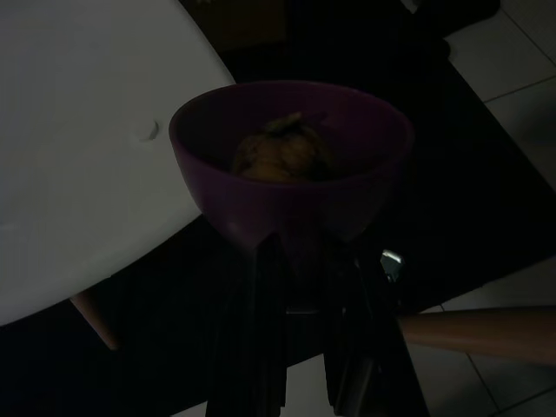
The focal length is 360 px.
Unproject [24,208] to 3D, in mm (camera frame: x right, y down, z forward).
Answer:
(-219, 2, 300)

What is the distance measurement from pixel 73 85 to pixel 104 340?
1.607 feet

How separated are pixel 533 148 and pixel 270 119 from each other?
906 millimetres

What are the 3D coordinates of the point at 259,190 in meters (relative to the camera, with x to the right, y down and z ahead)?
(-0.006, -0.004, 0.095)

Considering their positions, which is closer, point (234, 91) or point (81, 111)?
point (234, 91)

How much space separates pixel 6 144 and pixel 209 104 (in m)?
0.27

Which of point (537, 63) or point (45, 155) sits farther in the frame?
point (537, 63)

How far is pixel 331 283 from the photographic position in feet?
0.26

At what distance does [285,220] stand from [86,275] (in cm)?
24.1

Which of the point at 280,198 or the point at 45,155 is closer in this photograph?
the point at 280,198

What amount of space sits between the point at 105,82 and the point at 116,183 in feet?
0.37

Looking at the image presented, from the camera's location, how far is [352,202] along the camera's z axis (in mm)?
101

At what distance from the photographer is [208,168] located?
0.10 m

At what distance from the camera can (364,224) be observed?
0.12 m

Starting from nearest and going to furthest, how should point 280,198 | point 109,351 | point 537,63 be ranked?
1. point 280,198
2. point 109,351
3. point 537,63

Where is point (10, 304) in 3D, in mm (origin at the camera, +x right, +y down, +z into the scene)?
(-207, 75, 268)

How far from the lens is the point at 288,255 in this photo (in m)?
0.10

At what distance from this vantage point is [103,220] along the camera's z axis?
293 millimetres

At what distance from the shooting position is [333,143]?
179 mm

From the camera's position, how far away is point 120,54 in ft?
1.15

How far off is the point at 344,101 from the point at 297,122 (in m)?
0.03

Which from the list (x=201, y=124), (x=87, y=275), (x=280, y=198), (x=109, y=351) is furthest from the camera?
(x=109, y=351)

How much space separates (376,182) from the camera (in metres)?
0.10
